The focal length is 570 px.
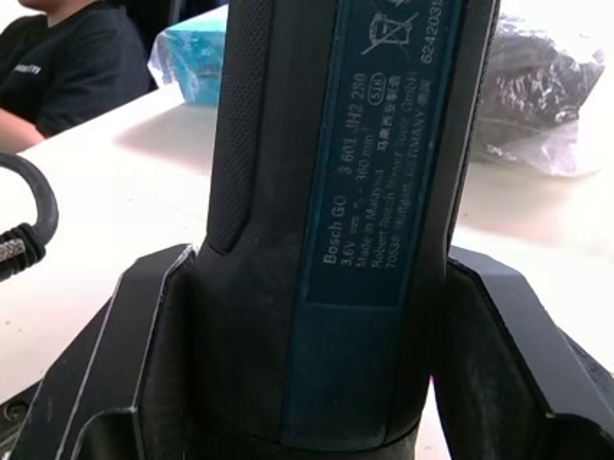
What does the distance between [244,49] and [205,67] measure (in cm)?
58.8

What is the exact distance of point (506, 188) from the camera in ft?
1.252

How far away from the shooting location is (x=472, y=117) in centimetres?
6.9

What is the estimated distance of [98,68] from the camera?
3.065 ft

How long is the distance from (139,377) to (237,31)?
4.2 centimetres

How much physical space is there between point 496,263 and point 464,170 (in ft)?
0.050

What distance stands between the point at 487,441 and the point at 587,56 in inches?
14.39

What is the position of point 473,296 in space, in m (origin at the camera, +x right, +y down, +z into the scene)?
(0.021, 0.008, 0.073)

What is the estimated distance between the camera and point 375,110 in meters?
0.066

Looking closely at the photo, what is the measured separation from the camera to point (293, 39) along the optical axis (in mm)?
64

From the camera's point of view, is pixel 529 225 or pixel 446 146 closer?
pixel 446 146

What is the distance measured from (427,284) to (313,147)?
23mm

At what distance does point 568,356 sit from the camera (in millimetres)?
65

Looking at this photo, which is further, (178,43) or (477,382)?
(178,43)

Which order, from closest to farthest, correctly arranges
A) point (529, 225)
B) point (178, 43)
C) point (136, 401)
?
point (136, 401), point (529, 225), point (178, 43)

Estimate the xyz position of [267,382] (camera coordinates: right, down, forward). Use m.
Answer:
(-0.005, 0.020, 0.074)

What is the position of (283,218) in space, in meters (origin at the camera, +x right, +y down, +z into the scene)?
(-0.003, -0.001, 0.068)

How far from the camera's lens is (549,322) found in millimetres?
69

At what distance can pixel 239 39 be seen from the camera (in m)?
0.067

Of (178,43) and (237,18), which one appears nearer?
(237,18)

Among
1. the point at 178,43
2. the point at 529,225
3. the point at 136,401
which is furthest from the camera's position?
the point at 178,43

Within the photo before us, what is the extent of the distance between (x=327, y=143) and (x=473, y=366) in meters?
0.033

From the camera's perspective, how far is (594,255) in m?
0.315
